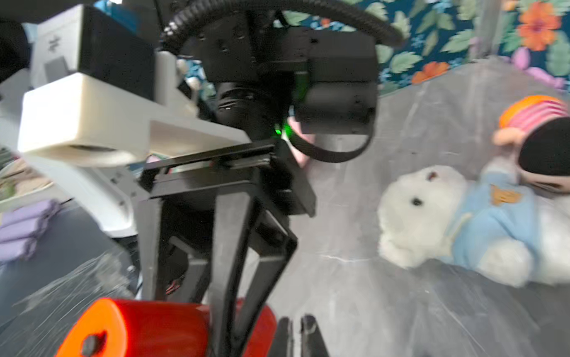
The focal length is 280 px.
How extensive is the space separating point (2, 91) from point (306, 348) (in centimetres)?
33.1

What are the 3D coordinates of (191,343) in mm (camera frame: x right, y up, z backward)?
(-36, -59, -109)

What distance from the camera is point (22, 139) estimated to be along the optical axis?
88 millimetres

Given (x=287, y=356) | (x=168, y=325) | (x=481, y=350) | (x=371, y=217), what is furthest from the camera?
(x=371, y=217)

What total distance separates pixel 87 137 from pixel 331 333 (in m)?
0.366

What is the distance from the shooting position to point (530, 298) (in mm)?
332

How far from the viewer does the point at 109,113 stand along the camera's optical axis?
0.091 meters

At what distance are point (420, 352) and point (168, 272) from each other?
31.8cm

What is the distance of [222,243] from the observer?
13.2cm

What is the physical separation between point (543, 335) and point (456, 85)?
18.95 inches

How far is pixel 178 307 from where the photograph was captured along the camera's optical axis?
0.377 ft

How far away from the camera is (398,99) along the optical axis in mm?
636

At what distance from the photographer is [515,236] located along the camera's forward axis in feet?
0.948

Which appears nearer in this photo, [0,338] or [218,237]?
[218,237]

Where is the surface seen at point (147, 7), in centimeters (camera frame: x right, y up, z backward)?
(-7.7, 8.9, -15.6)

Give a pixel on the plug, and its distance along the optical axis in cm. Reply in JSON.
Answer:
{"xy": [89, 345], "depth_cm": 8.7}

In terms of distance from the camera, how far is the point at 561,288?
1.080 feet

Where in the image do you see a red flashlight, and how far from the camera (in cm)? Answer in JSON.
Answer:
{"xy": [154, 348], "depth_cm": 9.5}

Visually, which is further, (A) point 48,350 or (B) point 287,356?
(A) point 48,350
